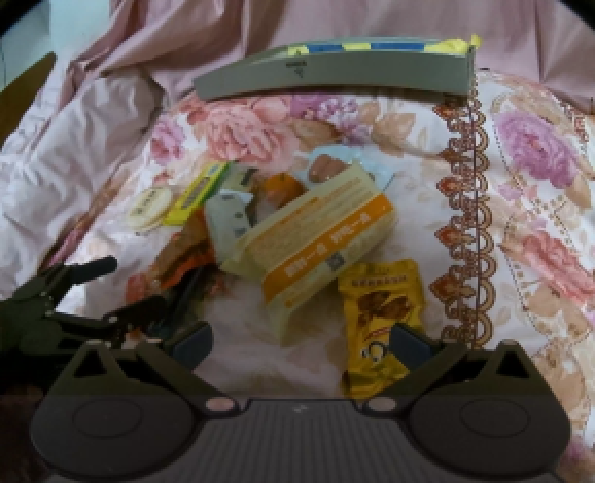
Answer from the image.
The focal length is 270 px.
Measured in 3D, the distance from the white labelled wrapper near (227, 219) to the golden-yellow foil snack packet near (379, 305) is 14.7 centimetres.
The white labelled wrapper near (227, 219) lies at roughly 23.6 centimetres from the camera.
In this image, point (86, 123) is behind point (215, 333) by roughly 10.8 centimetres.
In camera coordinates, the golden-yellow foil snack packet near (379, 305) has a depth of 18.0 centimetres.
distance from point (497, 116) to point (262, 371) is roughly 29.2 centimetres
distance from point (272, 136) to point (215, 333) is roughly 22.3 centimetres
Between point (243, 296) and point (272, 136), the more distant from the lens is point (272, 136).
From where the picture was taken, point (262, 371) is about 17.5 centimetres away.
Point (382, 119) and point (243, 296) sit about 20.4 centimetres from each other.
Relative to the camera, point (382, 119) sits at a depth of 22.7 centimetres.
